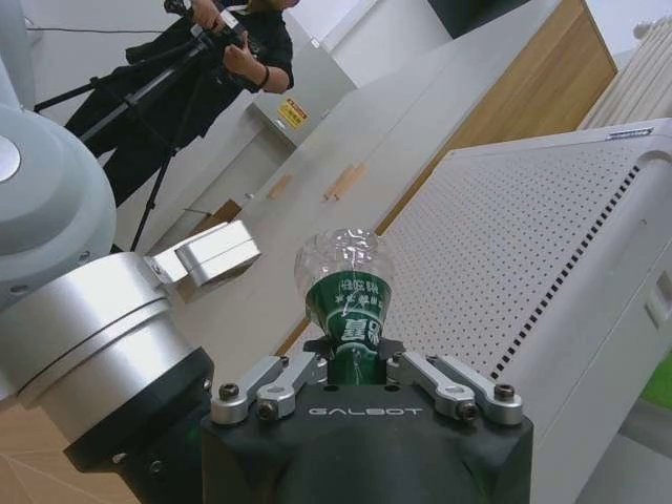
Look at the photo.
In camera coordinates, the spot at (654, 238) has a depth of 0.62 m.
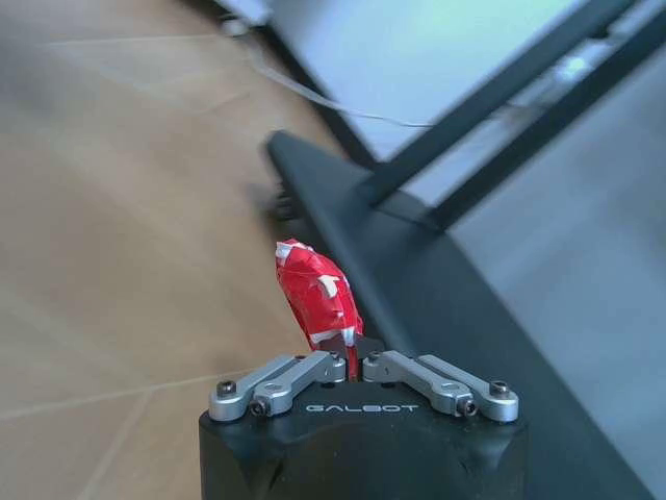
In camera coordinates, the spot at (482, 133) has a depth of 0.79 m.
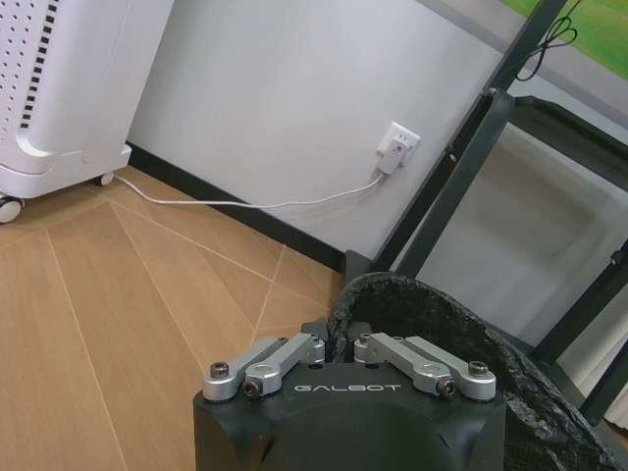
In camera coordinates, the spot at (56, 235) has a depth of 0.66 m.
